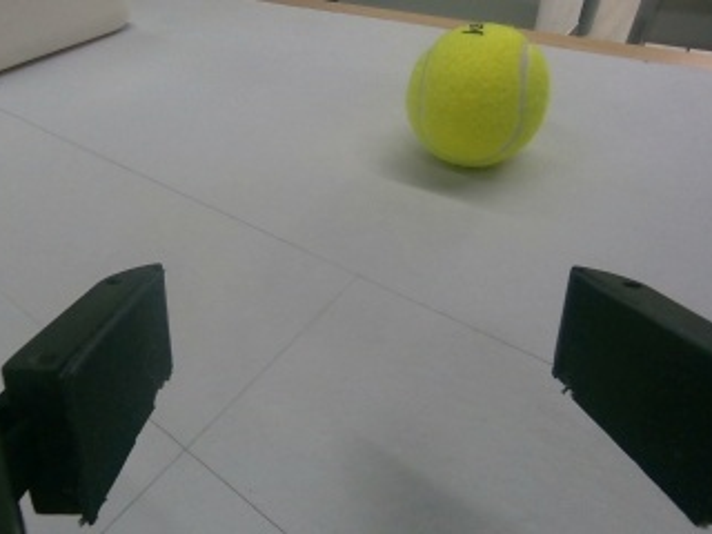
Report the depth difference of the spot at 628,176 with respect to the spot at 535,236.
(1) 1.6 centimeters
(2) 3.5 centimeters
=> 2
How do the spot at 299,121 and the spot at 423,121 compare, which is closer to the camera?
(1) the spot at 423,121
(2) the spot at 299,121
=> 1
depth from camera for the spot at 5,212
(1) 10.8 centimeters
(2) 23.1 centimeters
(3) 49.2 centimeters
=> 2
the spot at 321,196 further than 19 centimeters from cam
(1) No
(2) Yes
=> 2
